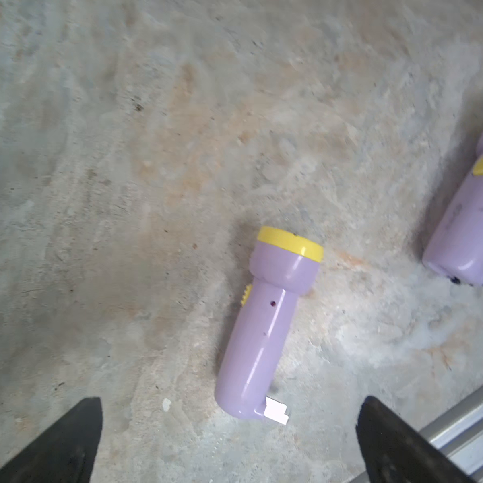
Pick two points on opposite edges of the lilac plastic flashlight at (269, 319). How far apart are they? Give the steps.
True size: about 11.8 cm
Opposite edges: (248, 418), (288, 231)
Size in pixels = sqrt((288 - 248)^2 + (418 - 231)^2) = 191 px
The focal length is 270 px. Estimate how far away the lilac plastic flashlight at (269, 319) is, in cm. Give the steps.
Depth = focal length * true size / size in pixels = 270 * 11.8 / 191 = 16.7 cm
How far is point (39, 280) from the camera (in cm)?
20.4
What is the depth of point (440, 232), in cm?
19.9
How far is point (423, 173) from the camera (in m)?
0.21
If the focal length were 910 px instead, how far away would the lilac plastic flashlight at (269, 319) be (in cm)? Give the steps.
Depth = focal length * true size / size in pixels = 910 * 11.8 / 191 = 56.2 cm
